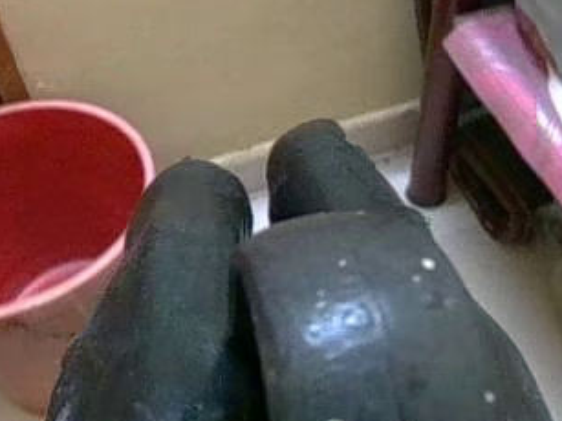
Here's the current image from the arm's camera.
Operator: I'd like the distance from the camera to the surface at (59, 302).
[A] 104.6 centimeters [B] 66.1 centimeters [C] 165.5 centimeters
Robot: [B]
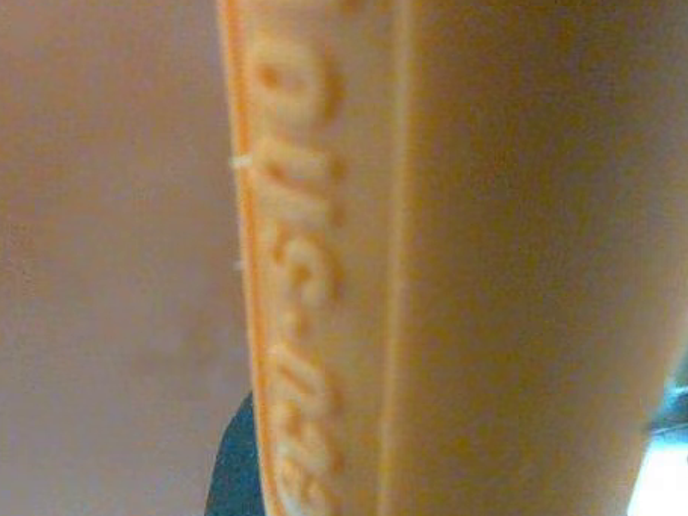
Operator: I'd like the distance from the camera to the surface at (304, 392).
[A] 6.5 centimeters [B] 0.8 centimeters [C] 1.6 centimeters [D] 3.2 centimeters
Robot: [A]
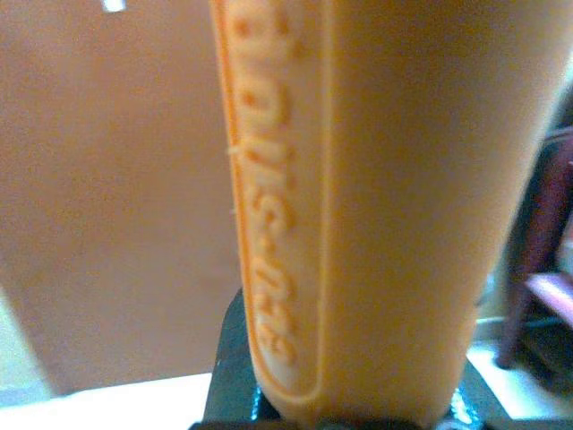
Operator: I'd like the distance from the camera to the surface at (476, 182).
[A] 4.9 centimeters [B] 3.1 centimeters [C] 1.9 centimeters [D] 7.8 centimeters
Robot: [A]
